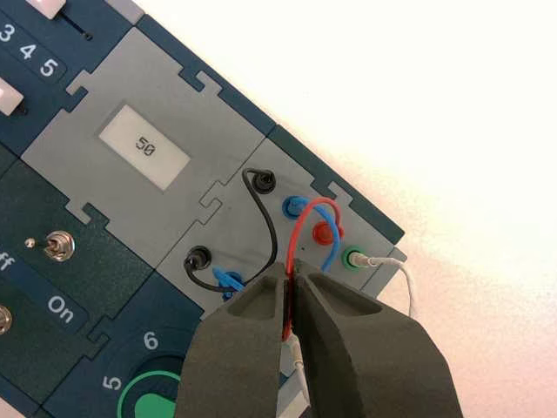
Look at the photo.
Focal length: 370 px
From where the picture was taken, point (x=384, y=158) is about 31.7 centimetres away.
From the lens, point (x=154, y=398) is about 19.4 centimetres away.
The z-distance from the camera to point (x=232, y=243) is 22.0 centimetres.
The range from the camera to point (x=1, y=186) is 20.8 centimetres.
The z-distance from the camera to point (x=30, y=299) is 20.9 centimetres.
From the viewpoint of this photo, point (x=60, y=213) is 21.1 centimetres away.
